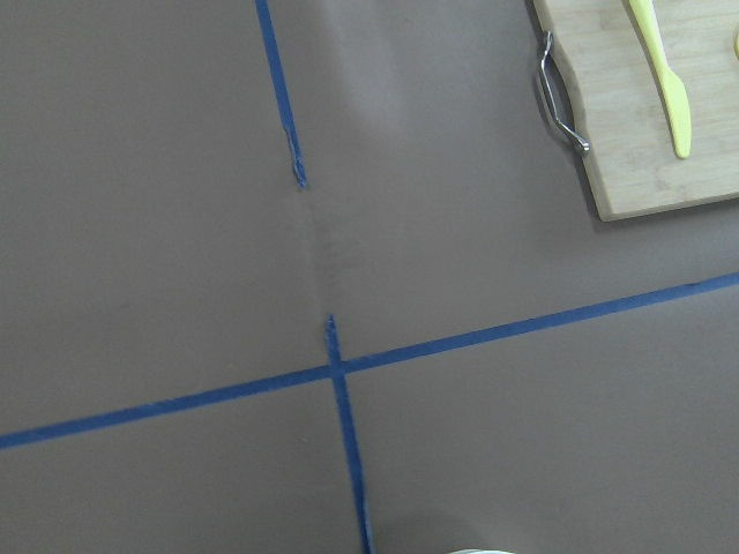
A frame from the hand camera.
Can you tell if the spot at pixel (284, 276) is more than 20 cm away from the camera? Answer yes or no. Yes.
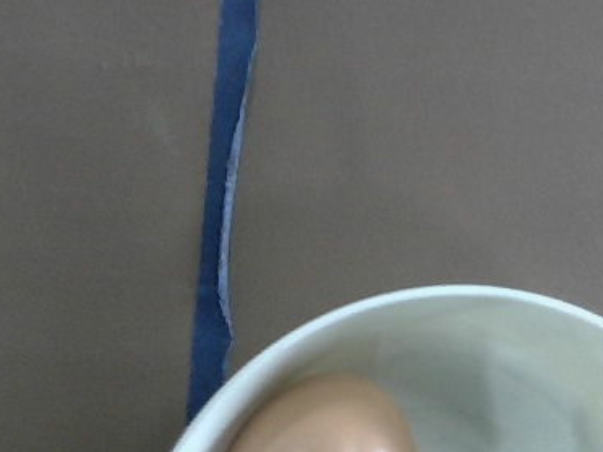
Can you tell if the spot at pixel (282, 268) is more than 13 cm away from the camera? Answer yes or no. Yes.
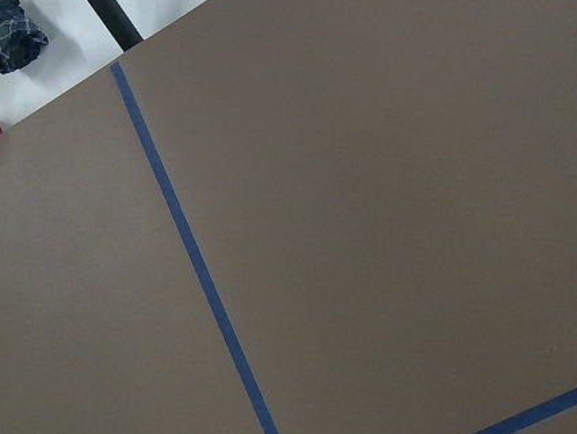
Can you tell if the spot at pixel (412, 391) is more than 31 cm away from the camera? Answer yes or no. Yes.
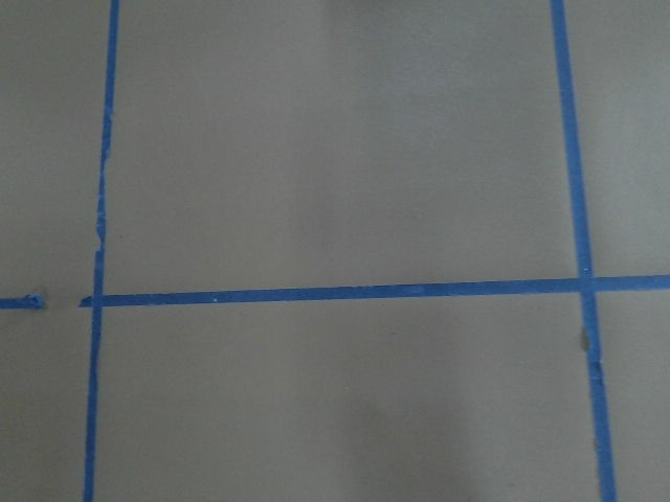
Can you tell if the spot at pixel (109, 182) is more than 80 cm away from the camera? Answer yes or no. No.
